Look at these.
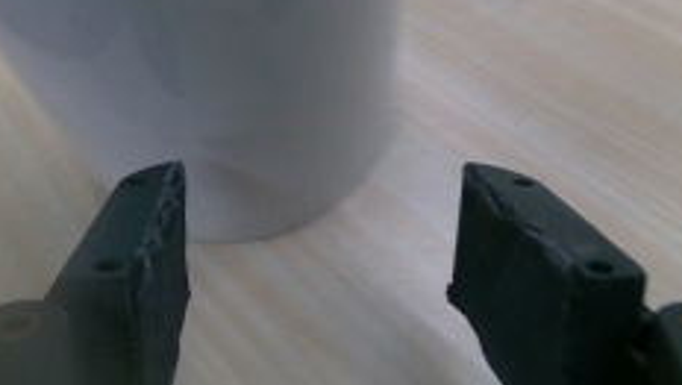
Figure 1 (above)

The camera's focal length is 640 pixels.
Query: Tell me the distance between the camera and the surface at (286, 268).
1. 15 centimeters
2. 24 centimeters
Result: 1.
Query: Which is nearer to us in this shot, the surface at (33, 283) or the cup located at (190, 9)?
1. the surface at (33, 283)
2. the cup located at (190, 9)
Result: 2.
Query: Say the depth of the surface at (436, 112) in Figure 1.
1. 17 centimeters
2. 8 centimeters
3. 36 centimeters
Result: 1.
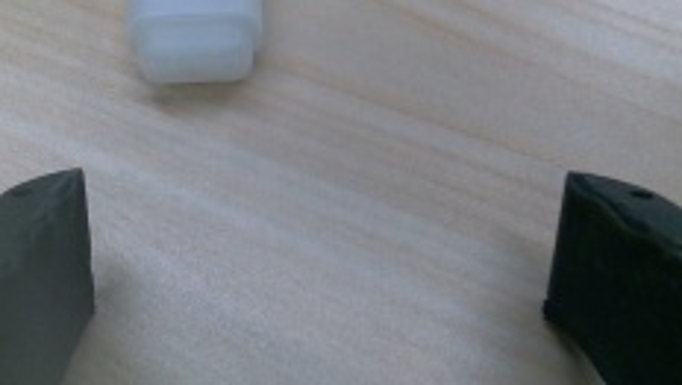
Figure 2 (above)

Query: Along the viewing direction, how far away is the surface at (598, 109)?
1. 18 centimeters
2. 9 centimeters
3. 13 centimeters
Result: 3.
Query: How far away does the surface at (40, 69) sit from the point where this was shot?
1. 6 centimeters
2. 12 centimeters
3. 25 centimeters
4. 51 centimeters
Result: 2.
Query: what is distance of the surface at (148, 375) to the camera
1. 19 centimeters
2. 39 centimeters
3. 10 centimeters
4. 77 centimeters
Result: 3.
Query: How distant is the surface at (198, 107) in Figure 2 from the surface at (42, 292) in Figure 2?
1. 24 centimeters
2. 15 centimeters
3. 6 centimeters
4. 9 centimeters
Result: 3.
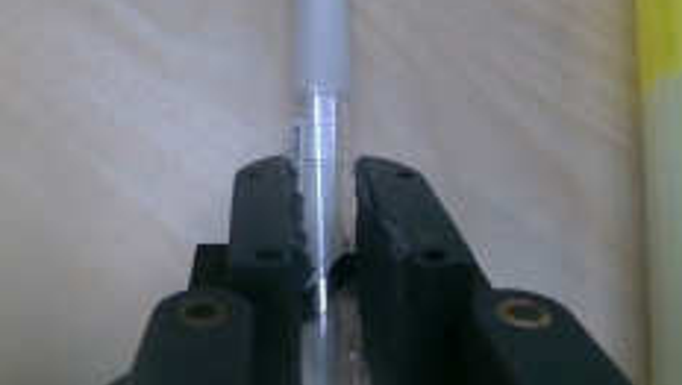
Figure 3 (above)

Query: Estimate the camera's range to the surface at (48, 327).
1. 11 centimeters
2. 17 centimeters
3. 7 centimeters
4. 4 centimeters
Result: 1.
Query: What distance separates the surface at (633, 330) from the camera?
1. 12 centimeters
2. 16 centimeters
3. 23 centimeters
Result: 1.
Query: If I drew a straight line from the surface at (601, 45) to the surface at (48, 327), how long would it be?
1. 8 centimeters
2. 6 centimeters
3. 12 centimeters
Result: 3.
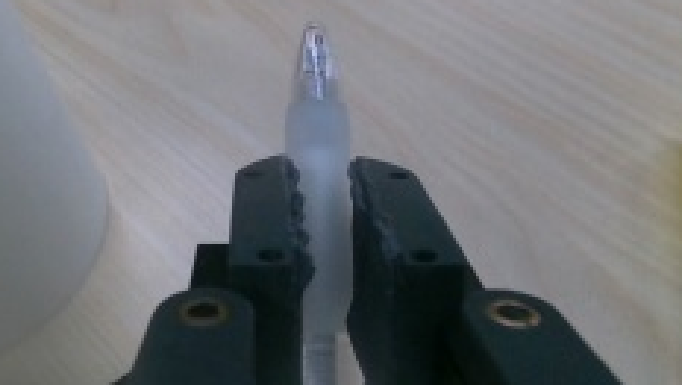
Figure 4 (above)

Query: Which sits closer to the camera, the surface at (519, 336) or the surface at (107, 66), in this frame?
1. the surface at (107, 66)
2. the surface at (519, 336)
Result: 2.
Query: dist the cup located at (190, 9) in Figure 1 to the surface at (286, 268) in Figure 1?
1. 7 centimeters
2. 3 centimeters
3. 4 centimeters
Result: 1.
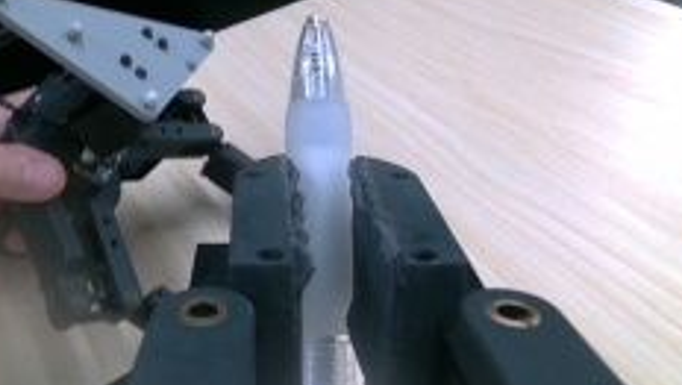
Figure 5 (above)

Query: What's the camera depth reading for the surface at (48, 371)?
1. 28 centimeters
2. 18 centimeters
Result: 1.
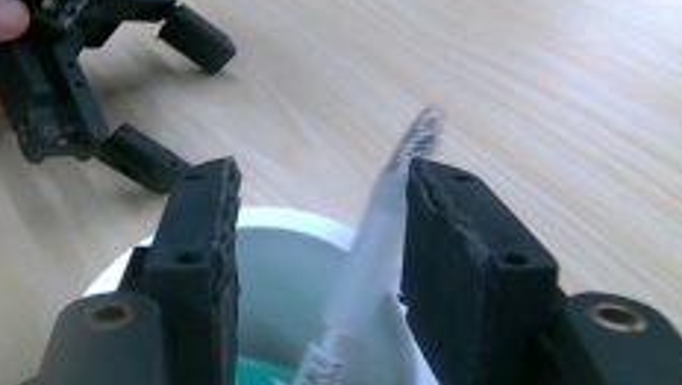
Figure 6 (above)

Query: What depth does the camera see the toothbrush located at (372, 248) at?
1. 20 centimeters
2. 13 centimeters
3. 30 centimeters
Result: 2.
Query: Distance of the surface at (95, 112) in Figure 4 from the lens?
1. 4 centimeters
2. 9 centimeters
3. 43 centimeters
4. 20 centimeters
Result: 4.
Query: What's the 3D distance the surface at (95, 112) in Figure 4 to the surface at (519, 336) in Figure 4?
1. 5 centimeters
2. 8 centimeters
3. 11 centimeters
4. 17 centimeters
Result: 4.
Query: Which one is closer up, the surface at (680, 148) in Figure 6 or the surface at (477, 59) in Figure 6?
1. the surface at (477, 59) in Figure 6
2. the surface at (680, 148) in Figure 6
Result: 2.
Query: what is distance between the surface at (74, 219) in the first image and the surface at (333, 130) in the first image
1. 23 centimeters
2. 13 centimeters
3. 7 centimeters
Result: 3.
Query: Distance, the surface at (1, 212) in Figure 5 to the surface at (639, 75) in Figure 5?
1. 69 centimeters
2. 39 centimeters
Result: 2.
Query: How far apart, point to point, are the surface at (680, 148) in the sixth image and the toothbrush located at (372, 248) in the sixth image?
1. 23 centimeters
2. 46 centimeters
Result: 1.
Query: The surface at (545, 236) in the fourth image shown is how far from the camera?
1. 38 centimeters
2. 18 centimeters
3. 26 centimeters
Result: 2.
